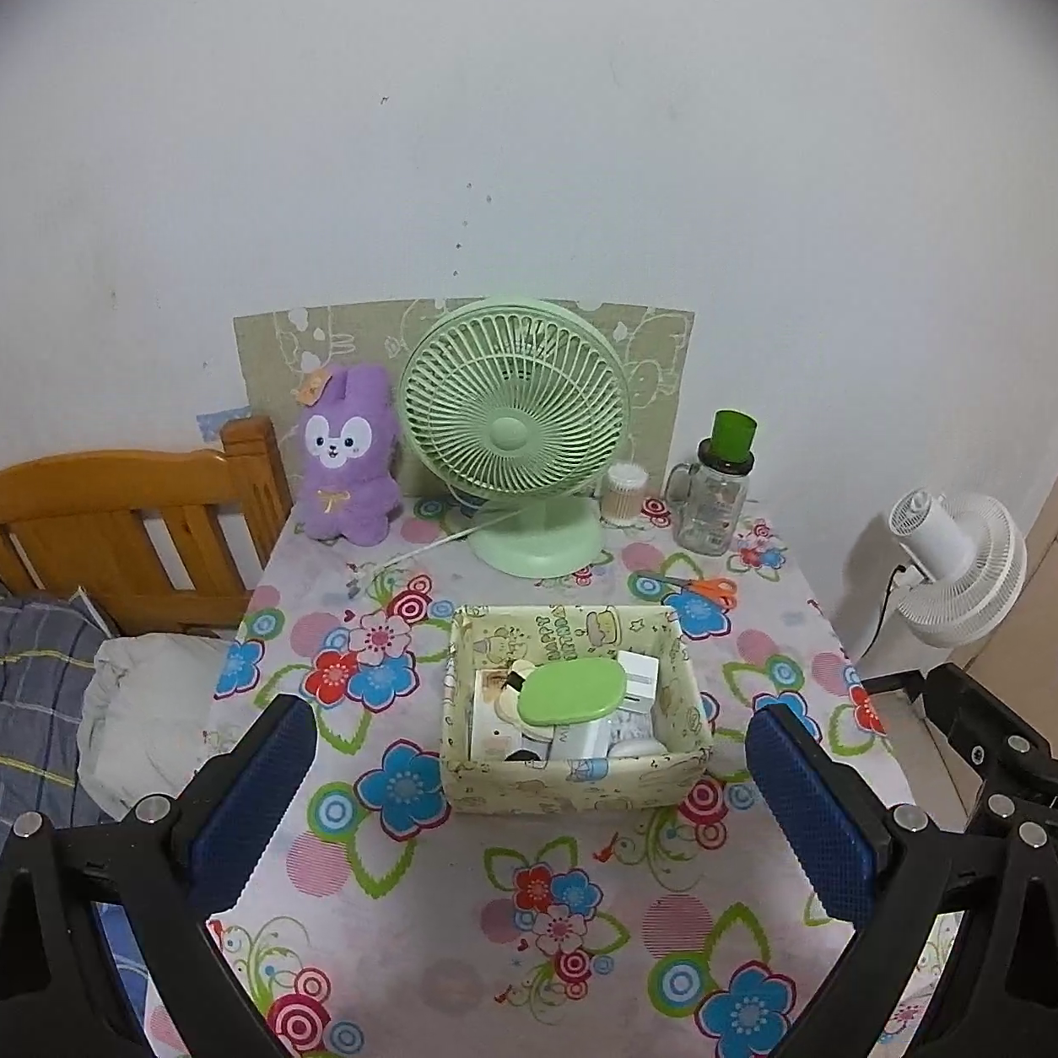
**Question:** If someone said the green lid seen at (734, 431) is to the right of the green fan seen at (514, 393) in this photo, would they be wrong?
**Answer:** no

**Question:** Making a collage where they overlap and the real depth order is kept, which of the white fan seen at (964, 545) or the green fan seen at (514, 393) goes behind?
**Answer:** the white fan

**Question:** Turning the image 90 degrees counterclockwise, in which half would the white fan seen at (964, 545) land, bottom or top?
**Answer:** top

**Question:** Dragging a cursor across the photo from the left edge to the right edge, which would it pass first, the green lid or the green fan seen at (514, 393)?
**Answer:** the green fan

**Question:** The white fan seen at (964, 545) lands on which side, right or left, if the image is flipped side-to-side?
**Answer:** left

